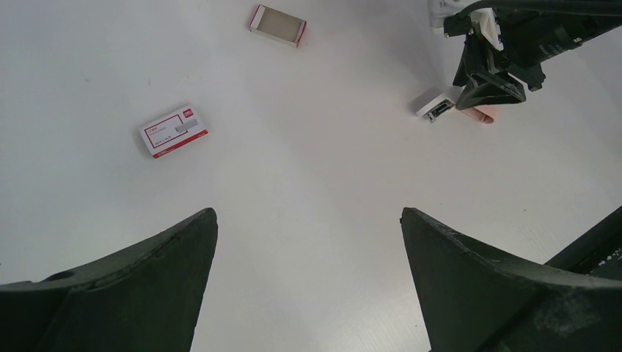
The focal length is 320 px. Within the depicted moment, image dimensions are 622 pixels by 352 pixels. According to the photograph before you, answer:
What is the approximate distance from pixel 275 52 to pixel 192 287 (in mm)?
366

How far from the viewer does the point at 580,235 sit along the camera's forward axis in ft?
1.383

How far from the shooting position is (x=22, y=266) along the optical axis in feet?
1.090

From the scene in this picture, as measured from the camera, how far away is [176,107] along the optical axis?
0.387 meters

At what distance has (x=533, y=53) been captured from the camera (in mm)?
294

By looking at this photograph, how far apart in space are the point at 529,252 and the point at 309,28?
16.43 inches

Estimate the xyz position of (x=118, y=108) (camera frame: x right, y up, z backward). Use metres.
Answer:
(-0.235, 0.085, -0.378)

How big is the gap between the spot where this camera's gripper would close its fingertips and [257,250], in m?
0.234

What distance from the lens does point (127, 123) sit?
37.6cm

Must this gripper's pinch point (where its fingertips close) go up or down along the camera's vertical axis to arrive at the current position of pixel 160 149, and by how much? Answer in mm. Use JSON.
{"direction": "up", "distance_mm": 50}

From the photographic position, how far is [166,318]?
9.7 cm

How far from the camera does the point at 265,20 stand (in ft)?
1.383

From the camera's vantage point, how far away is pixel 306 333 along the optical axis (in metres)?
0.354

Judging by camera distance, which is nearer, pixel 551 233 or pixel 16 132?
pixel 16 132

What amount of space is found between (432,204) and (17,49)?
1.780ft

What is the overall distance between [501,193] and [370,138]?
0.628ft

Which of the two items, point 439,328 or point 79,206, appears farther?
point 79,206

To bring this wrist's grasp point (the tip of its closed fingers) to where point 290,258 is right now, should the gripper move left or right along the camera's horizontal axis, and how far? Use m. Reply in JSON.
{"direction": "left", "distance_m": 0.024}

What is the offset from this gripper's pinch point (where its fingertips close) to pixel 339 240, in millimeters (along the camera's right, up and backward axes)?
(33, -57, -230)

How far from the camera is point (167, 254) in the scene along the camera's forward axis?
0.098 meters

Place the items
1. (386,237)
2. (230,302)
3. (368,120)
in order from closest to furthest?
(230,302) → (386,237) → (368,120)

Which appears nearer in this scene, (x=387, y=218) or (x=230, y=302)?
(x=230, y=302)

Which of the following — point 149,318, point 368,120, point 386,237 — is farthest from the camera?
point 368,120

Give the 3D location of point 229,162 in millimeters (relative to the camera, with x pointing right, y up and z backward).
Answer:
(-101, 20, -382)

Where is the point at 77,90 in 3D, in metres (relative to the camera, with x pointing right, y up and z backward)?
(-0.284, 0.106, -0.376)

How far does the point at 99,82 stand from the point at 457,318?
44.8cm

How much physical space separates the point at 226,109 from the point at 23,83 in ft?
0.778
